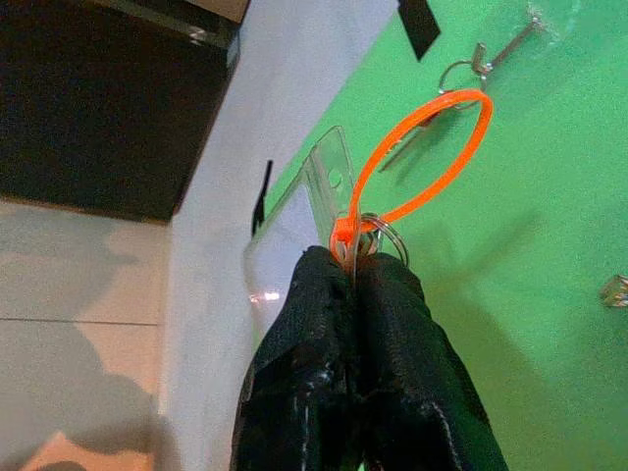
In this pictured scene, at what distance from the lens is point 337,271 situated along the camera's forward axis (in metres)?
0.079

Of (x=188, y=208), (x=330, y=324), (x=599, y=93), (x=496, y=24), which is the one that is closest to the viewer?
(x=330, y=324)

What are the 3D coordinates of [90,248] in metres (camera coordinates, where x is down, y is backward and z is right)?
(0.033, -0.848, -0.485)

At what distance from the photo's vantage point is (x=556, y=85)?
13.5 cm

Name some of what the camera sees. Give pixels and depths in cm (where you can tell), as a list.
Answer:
- green board (549, 217): 12.9 cm
- hook (479, 61): 16.5 cm
- key ring (378, 236)

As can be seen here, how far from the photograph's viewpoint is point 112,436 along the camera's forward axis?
27.55 inches

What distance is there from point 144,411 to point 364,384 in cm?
81.3

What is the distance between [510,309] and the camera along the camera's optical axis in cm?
13.6

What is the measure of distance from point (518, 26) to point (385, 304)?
0.139 meters

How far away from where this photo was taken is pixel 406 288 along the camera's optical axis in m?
0.077

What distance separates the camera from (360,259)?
0.091 m

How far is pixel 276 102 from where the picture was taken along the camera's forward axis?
0.398m

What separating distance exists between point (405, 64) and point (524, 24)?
0.238ft

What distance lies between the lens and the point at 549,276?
0.126m

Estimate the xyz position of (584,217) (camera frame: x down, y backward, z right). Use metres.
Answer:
(-0.005, -0.120, 0.083)

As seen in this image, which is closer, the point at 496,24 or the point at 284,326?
the point at 284,326

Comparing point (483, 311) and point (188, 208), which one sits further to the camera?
point (188, 208)
